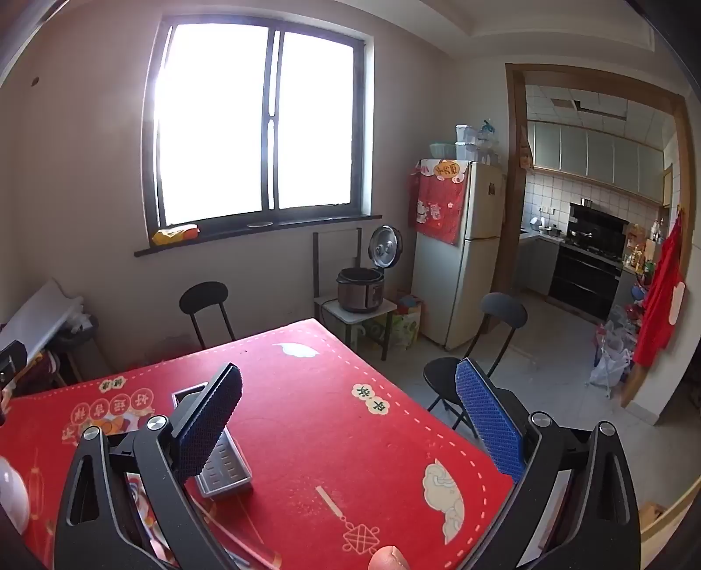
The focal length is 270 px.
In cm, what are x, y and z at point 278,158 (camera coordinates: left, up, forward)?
(39.9, 79.7, 144.0)

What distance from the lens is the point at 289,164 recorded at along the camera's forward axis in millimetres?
1532

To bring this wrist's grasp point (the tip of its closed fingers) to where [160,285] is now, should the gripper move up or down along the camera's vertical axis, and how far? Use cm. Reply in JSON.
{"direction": "up", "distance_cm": 7.2}

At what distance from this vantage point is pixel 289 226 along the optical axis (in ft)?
4.99

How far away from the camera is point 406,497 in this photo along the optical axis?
1.174 feet

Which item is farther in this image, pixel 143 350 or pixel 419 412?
pixel 143 350

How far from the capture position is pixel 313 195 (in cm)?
172.3

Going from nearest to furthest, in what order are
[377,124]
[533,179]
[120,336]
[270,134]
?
1. [120,336]
2. [270,134]
3. [377,124]
4. [533,179]

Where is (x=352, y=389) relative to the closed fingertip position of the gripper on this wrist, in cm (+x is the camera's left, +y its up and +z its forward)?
(-1.7, -19.5, 48.9)

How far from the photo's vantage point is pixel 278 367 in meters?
0.69

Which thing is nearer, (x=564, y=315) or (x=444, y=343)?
(x=444, y=343)

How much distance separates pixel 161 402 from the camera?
0.52 metres

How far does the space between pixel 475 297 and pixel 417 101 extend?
1.62 m

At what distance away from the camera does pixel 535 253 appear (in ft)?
9.09

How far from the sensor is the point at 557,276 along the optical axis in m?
2.58

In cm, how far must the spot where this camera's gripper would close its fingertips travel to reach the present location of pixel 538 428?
9.1

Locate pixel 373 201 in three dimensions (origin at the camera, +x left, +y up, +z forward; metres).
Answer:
(-0.196, 0.643, 1.838)

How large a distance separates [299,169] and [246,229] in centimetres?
56.0

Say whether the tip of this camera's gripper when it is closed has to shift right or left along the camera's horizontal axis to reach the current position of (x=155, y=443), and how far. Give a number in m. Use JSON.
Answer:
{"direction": "left", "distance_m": 0.058}

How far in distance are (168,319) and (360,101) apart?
189.4 centimetres

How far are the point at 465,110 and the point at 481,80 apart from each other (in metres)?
0.33

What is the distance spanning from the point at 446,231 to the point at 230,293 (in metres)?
1.42

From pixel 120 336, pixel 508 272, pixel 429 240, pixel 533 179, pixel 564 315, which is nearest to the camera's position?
pixel 120 336

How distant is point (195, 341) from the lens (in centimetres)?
137.6

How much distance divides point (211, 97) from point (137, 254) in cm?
94.4

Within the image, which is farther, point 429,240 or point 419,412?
point 429,240

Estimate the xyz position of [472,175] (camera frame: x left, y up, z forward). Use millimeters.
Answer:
(-785, 726, 1435)
